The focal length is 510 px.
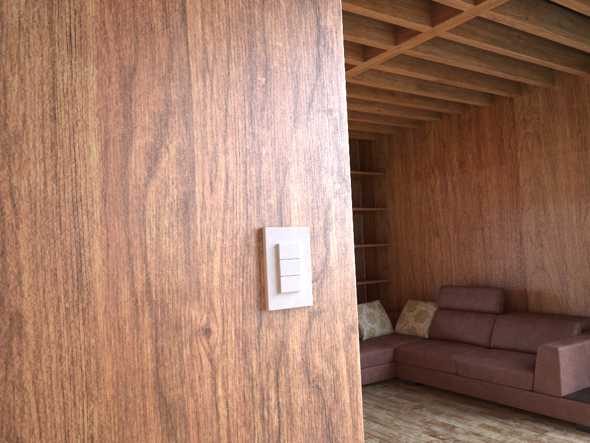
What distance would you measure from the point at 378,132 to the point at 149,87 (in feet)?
15.3

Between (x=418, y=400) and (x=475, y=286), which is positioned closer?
(x=418, y=400)

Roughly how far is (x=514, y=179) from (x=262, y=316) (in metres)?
3.91

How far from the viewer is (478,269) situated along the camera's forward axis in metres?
4.50

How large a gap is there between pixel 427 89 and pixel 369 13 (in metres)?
1.53

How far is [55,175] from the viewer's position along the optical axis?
0.62 meters

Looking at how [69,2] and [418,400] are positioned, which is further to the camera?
[418,400]

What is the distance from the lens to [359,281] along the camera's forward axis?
5.34 m

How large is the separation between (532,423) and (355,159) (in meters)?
3.41

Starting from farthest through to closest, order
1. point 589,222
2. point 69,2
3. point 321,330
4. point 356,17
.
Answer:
point 589,222
point 356,17
point 321,330
point 69,2

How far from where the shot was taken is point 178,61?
72 cm

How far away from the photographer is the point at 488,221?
441cm

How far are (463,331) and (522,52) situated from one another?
7.20ft

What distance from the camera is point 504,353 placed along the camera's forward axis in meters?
3.69

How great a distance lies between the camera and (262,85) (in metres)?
0.79

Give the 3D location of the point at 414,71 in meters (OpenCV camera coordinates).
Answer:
(0.75, -1.04, 3.47)

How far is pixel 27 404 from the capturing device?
1.93ft

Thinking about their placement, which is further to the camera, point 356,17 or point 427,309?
point 427,309

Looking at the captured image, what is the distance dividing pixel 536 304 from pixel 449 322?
709 millimetres

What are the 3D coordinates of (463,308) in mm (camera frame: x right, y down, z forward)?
(1360, 716, 4338)

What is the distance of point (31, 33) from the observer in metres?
0.62

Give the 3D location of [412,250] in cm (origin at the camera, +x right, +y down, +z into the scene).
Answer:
(110, 26, 516)

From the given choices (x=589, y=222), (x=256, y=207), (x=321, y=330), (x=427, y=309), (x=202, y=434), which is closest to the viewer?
(x=202, y=434)
